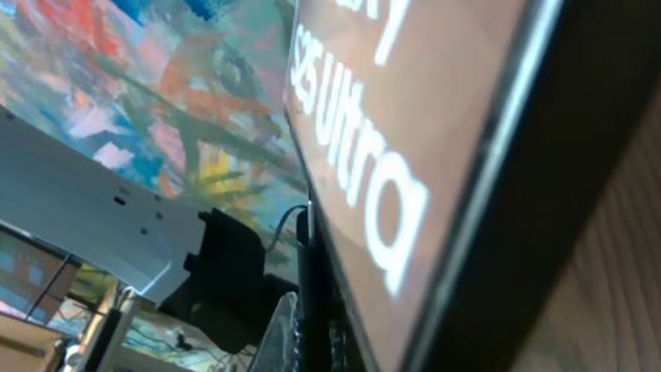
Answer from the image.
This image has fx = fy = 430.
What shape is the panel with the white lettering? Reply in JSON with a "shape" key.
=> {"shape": "rectangular"}
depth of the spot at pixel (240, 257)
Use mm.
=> 345 millimeters
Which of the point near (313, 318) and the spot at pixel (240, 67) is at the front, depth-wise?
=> The point near (313, 318)
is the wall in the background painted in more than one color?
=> Yes, many colors.
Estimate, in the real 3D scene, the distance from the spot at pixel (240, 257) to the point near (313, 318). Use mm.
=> 276 millimeters
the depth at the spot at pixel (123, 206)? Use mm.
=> 288 millimeters
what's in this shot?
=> A tilted close-up of a flat panel with white lettering beside a wood-grain surface, with a white and black piece of equipment and a colorful painted wall behind it.
